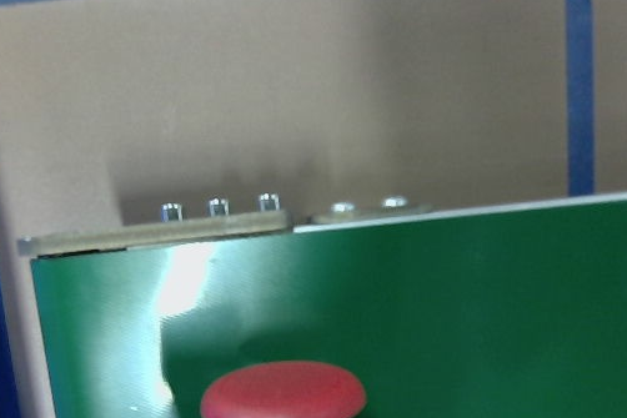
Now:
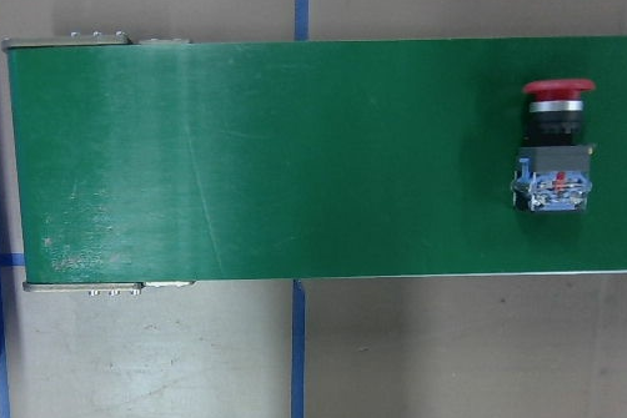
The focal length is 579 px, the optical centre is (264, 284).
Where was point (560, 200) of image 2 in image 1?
out of view
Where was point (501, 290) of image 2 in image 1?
out of view
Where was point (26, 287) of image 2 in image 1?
out of view
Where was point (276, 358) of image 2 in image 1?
out of view
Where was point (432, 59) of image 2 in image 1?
out of view
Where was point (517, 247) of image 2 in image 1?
out of view
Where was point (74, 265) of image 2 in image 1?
out of view
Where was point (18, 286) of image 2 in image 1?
out of view
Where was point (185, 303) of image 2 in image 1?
out of view
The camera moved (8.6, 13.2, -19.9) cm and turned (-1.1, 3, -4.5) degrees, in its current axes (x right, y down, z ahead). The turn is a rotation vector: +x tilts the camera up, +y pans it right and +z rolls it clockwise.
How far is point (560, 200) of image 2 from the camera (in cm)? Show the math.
Same point in image 1: out of view, so can't triangulate
Depth by eye ≈ 35.5 cm
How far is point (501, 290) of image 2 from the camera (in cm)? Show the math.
Same point in image 1: out of view, so can't triangulate
Depth by eye ≈ 45.6 cm
